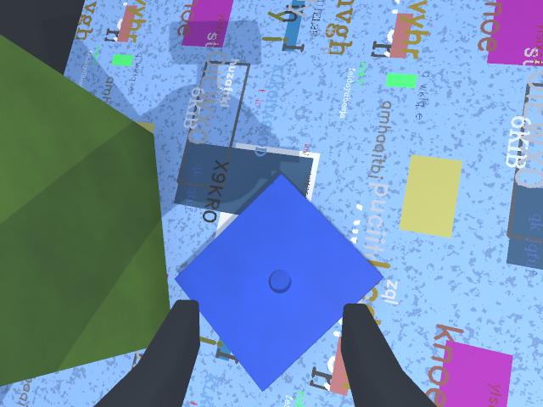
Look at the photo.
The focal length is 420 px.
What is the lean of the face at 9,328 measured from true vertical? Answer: 0 deg
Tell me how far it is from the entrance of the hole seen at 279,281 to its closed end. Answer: 0.006 m
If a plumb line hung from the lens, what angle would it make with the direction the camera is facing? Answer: 18 deg
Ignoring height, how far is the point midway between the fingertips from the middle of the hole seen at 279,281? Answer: 0.052 m
